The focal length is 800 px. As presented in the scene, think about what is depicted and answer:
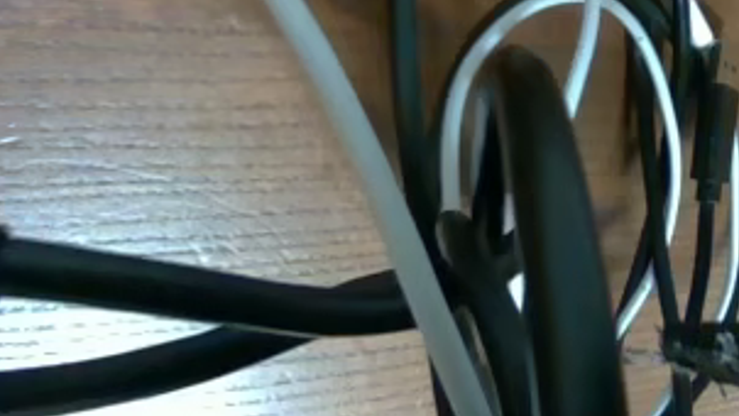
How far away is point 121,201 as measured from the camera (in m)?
0.182

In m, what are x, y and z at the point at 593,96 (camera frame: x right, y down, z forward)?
(0.061, -0.031, 0.212)

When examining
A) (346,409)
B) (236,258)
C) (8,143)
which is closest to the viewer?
(8,143)

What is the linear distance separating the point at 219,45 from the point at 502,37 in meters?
0.065

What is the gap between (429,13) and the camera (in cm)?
19.0

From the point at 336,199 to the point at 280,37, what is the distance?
0.131 feet

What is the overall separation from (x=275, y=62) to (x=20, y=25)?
0.155 feet

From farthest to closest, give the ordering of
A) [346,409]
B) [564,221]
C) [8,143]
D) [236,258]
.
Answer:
[346,409] > [236,258] > [8,143] > [564,221]

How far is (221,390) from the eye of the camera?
0.669ft

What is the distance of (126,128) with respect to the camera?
17.8 centimetres

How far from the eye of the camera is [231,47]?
0.179 meters

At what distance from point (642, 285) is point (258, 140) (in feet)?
0.378

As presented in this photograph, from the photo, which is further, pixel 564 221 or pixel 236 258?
pixel 236 258

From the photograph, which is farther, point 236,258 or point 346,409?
point 346,409

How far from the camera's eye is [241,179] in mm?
189

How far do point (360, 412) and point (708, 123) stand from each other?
0.124 metres

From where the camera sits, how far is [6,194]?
0.575 ft

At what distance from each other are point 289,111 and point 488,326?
11.1 cm

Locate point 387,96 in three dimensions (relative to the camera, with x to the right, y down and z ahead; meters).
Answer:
(0.005, -0.026, 0.193)

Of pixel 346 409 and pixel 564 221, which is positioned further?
pixel 346 409

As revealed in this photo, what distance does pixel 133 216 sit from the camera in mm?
184

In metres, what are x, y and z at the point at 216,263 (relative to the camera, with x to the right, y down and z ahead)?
(-0.034, 0.013, 0.193)

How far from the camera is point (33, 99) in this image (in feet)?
0.561
